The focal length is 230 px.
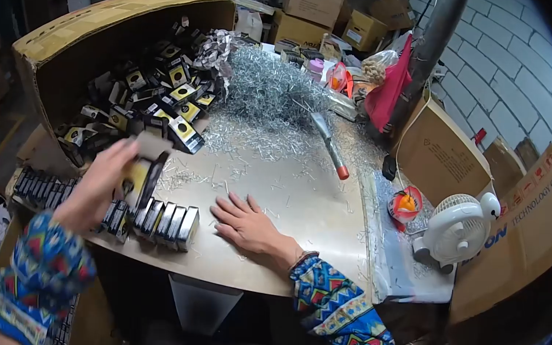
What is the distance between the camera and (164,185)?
45.4 centimetres

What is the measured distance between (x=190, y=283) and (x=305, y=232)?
0.265 meters

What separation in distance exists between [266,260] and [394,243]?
14.86 inches

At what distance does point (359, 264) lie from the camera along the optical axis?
0.474 meters

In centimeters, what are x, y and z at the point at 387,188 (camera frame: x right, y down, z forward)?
(36.3, 4.5, 66.6)

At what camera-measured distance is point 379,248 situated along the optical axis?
1.707ft

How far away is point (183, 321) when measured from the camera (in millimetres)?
364

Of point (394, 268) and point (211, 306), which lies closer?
point (211, 306)

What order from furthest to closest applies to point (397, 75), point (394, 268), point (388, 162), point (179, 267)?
point (388, 162)
point (397, 75)
point (394, 268)
point (179, 267)

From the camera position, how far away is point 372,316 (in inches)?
11.33

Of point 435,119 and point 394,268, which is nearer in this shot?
point 394,268

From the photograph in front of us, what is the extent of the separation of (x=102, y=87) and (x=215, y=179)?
44.1 centimetres

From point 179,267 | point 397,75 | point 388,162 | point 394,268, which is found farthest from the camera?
point 388,162

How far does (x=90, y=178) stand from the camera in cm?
19.0

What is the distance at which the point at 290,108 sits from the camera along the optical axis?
66.2 cm

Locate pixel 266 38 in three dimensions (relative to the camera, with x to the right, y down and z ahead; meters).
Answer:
(-0.051, -1.474, 2.152)

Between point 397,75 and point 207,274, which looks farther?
point 397,75

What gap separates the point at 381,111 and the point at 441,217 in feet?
1.202

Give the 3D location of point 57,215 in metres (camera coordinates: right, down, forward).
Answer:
(-0.236, 0.042, 0.153)

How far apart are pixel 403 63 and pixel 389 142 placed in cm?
31.8

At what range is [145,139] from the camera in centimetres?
26.3

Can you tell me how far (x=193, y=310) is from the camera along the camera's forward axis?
0.365 m

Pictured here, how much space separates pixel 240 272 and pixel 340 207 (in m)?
0.304
